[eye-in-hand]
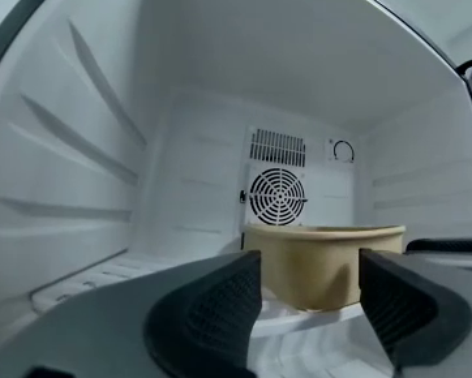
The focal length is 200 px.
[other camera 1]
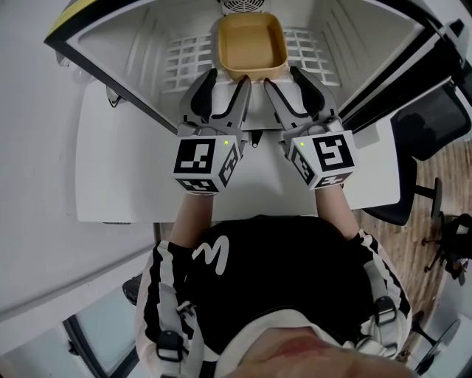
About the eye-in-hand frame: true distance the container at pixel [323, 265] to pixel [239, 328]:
50 mm
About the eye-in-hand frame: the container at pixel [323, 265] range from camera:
93 mm
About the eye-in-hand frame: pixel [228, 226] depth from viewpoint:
266 mm
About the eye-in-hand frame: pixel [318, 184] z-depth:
292 mm
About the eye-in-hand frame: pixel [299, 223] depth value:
279 mm
